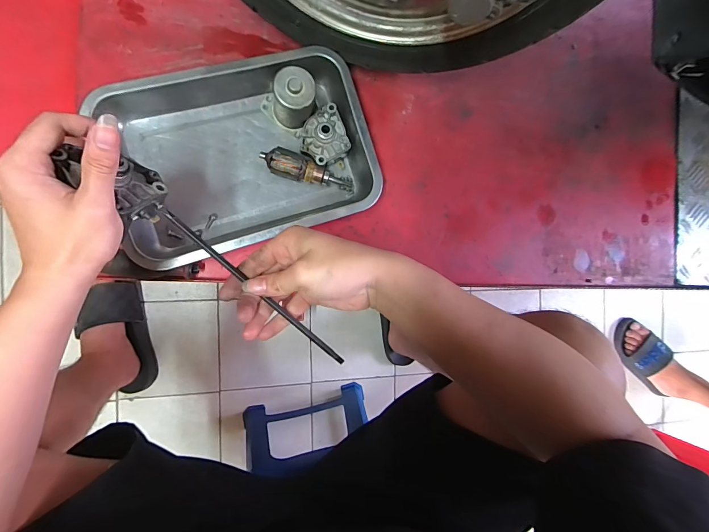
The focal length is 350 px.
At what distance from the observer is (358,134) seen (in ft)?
1.473

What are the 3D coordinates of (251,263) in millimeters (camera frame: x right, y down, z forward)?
(-94, -2, 321)

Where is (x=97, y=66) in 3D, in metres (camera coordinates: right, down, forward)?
(-0.310, -0.241, 0.423)

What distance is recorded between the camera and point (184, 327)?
74.5 centimetres

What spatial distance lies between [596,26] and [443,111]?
0.987 feet

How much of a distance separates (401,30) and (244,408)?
29.33 inches

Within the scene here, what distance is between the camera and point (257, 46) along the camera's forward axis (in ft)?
1.509

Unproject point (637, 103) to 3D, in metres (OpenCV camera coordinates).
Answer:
(0.448, -0.256, 0.553)

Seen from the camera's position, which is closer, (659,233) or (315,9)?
(315,9)

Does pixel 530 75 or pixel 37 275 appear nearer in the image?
pixel 37 275

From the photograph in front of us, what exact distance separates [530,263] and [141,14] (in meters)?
0.621

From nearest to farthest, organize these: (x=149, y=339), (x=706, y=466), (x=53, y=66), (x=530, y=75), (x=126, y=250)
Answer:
(x=126, y=250), (x=53, y=66), (x=530, y=75), (x=149, y=339), (x=706, y=466)

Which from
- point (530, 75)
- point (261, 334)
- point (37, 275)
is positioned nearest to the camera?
point (37, 275)

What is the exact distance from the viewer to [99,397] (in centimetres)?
51.8

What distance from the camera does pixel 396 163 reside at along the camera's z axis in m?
0.494

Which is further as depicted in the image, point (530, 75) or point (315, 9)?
point (530, 75)

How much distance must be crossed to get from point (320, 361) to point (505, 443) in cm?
51.2

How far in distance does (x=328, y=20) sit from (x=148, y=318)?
2.118 feet

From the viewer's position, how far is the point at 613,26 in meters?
0.559

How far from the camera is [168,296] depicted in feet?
2.408

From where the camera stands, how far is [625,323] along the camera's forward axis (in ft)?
2.866

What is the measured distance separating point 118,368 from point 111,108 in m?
0.451

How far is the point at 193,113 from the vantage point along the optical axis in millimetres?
441
